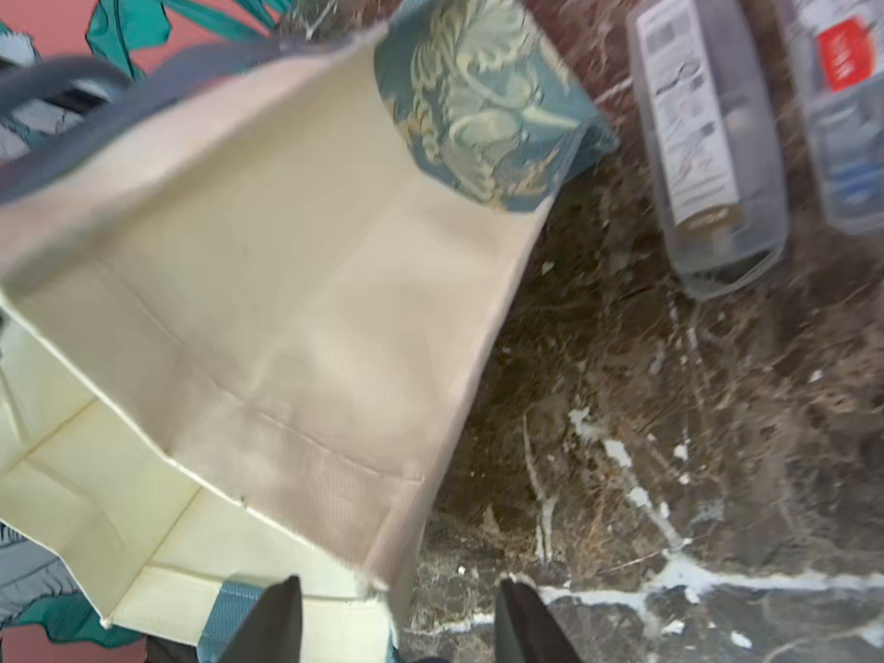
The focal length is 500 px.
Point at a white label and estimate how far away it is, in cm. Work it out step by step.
Location: (696, 161)
Endpoints: (660, 1), (708, 210)
Size in the image = sqrt((708 - 660)^2 + (210 - 1)^2) = 214 px
Physical size ≈ 9.8 cm
Depth = focal length * physical size / size in the image = 500 * 9.8 / 214 = 22.9 cm
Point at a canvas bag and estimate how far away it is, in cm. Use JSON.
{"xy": [248, 260], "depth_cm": 16.2}
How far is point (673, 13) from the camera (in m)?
0.227
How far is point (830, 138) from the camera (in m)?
0.181
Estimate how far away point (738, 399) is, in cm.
20.5
